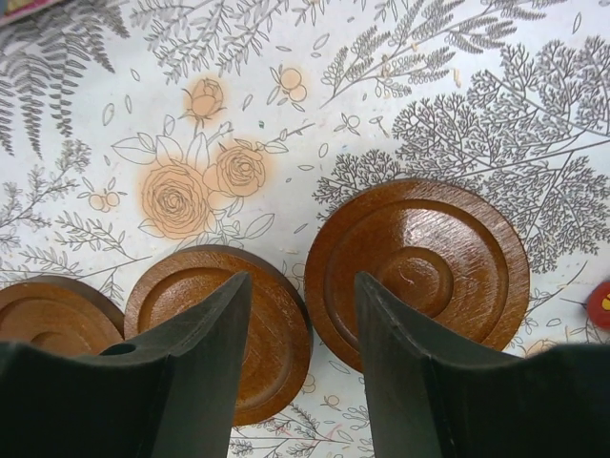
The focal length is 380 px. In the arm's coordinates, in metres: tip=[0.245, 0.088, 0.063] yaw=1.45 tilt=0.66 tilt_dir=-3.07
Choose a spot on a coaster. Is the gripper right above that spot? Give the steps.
Coaster: pixel (439, 247)
Where the gripper would land: (315, 252)
Error right in the picture ≈ 0.060 m
Error up in the picture ≈ 0.004 m
Picture right, in the arm's axes = (cos(yaw), sin(yaw)) = (cos(1.45), sin(1.45)) = (0.121, 0.993)
Picture up, in the arm's axes = (-sin(yaw), cos(yaw)) = (-0.993, 0.121)
Move = error right · picture right + error up · picture up = 0.060 · (0.121, 0.993) + 0.004 · (-0.993, 0.121) = (0.003, 0.060) m
Goal = tip + move = (0.245, 0.088) + (0.003, 0.060) = (0.248, 0.148) m
Length of the move = √(0.003² + 0.060²) = 0.060 m
Lined up (within 0.02 m)? 0.060 ≥ 0.02, so no
